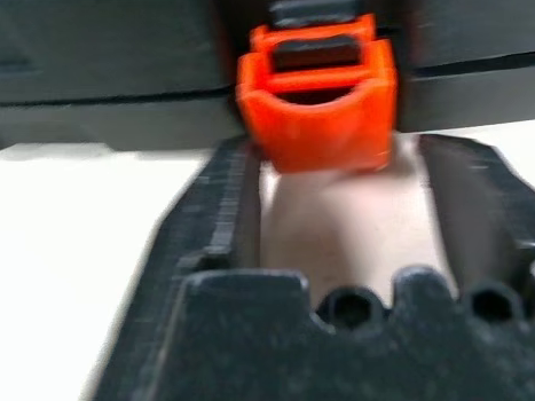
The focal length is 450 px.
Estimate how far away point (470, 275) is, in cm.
7.8
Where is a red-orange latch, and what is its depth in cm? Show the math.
Pixel: (314, 118)
Opposite edges: (237, 97), (395, 91)
Size in pixels = √((395 − 237)² + (97 − 91)²) = 158 px
Physical size ≈ 2.8 cm
Distance from the camera = focal length × physical size ÷ size in pixels = 450 × 2.8 ÷ 158 = 8.0 cm
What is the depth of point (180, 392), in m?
0.047
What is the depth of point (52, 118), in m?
0.106
